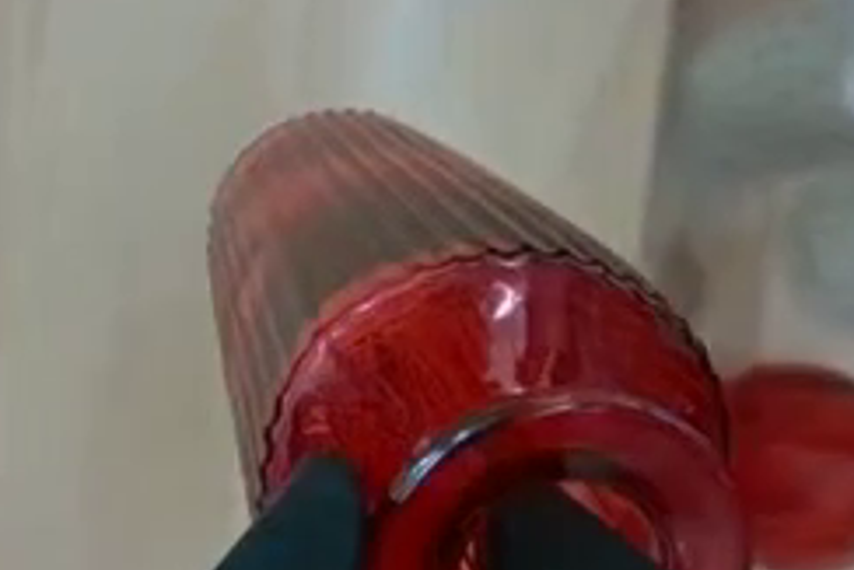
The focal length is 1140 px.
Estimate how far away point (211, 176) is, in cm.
31.7
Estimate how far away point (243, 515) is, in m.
0.318
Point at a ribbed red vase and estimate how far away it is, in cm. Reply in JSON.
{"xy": [463, 354], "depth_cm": 10.5}
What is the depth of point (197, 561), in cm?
31.7
